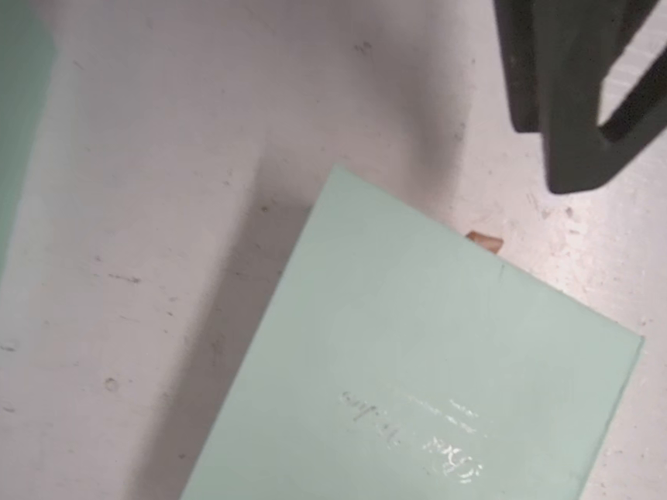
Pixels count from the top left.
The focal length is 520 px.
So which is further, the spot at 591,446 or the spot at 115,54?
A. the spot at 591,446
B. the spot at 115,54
B.
